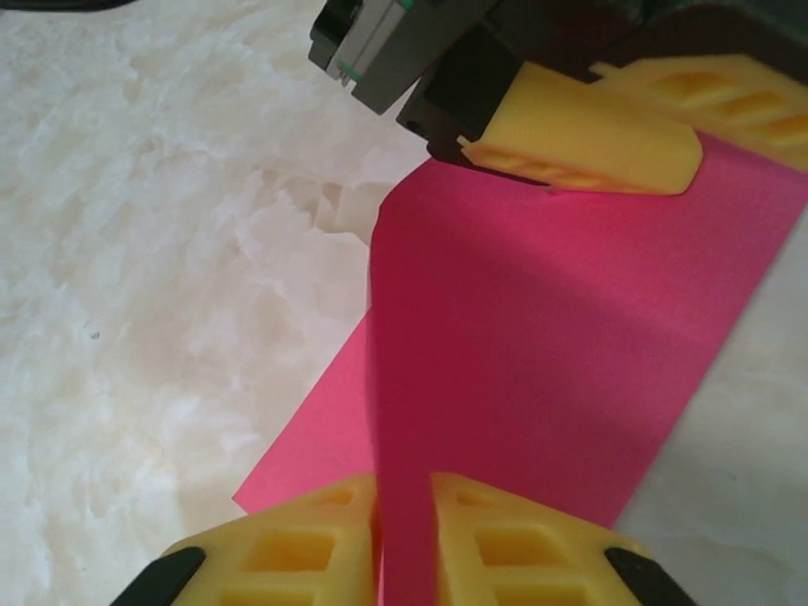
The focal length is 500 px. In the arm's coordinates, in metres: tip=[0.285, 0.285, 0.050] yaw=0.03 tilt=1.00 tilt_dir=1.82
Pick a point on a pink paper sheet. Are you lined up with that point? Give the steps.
Pink paper sheet: pixel (530, 328)
Spot straight below the gripper: (460, 520)
Gap right in the picture ≈ 0.025 m
Gap up in the picture ≈ 0.048 m
Picture right, in the arm's axes = (cos(yaw), sin(yaw)) = (cos(0.03), sin(0.03)) = (1.000, 0.030)
Picture up, in the arm's axes = (-sin(yaw), cos(yaw)) = (-0.030, 1.000)
Move = gap right × picture right + gap up × picture up = 0.025 × (1.000, 0.030) + 0.048 × (-0.030, 1.000) = (0.024, 0.049) m
Goal = tip + move = (0.285, 0.285) + (0.024, 0.049) = (0.309, 0.334) m
Length of the move = √(0.024² + 0.049²) = 0.055 m
Lined up (within 0.02 m)? 0.055 ≥ 0.02, so no
